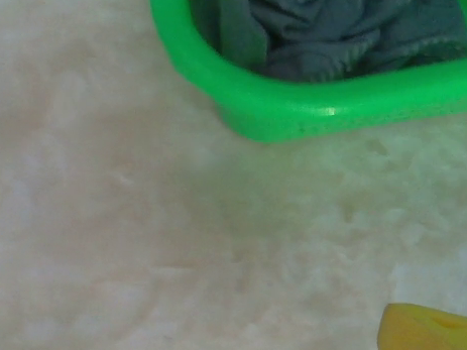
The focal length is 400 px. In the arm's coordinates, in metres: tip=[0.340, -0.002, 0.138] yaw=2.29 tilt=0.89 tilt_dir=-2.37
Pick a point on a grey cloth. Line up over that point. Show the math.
Grey cloth: pixel (334, 0)
Going straight down, the gripper lands at: (197, 344)
Offset right in the picture: about 0.092 m
Offset up in the picture: about 0.201 m
Picture right, in the arm's axes = (cos(yaw), sin(yaw)) = (cos(2.29), sin(2.29)) = (-0.659, 0.752)
Picture up, in the arm's axes = (-sin(yaw), cos(yaw)) = (-0.752, -0.659)
Move = offset right * picture right + offset up * picture up = 0.092 * (-0.659, 0.752) + 0.201 * (-0.752, -0.659) = (-0.212, -0.063) m
Target = tip + move = (0.340, -0.002) + (-0.212, -0.063) = (0.128, -0.065) m
Length of the move = sqrt((-0.212)^2 + (-0.063)^2) = 0.221 m
Lined up to begin with (within 0.02 m)? 0.221 >= 0.02, so no
